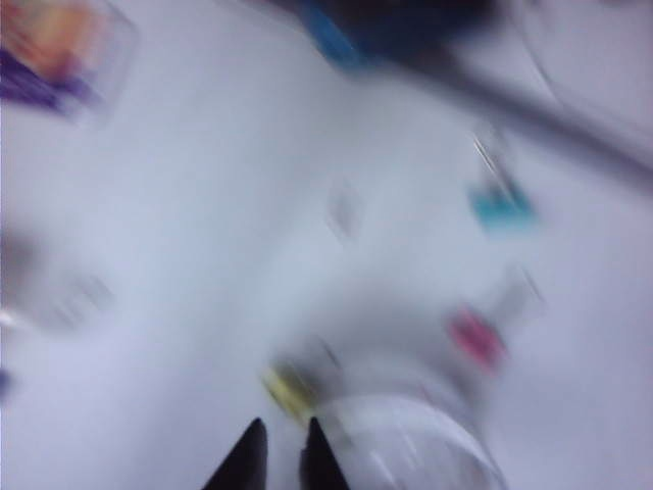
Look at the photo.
Is it wrong to say that the yellow clip at (291,388) sits right of the pink clip at (475,337) from the camera's point of view?
Answer:
yes
In the horizontal range covered by the yellow clip at (291,388) and the pink clip at (475,337), is the pink clip at (475,337) at the left or right end?
Answer:
right
From the wrist camera's view, if the gripper slides right, is it moving toward or away from the teal clip at (502,207)?
Answer:
toward
Would at least one of these be false in the camera view: 'the teal clip at (502,207) is right of the gripper', 'the gripper is left of the teal clip at (502,207)'?
Answer:
no
